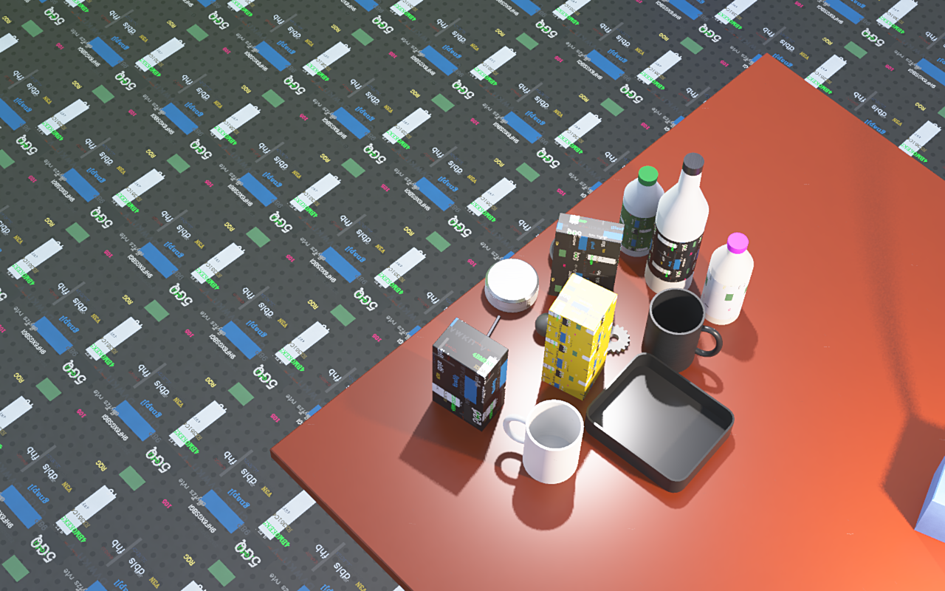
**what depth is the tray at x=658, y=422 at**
241 cm

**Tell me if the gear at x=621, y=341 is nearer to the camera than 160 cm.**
No

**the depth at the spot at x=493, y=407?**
238 cm

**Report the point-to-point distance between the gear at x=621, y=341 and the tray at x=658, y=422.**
15 cm

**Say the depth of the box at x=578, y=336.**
230 cm

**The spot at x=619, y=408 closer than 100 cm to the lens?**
No

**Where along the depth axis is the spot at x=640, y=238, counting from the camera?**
254 cm

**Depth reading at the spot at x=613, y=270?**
244 cm

